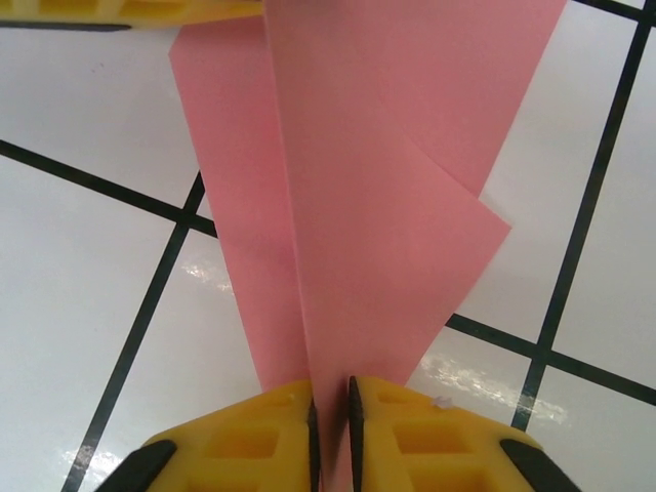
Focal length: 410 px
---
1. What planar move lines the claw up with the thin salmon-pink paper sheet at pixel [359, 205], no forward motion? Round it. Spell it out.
One centimetre right / four centimetres up.
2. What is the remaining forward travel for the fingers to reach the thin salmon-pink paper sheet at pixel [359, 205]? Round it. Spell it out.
Three centimetres.
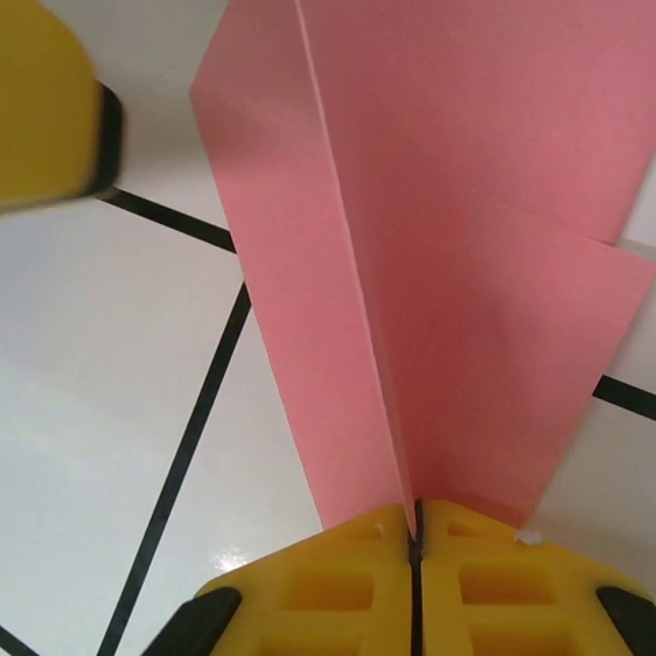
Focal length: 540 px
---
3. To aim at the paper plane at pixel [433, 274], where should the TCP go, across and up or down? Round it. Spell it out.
Zero centimetres right / four centimetres up.
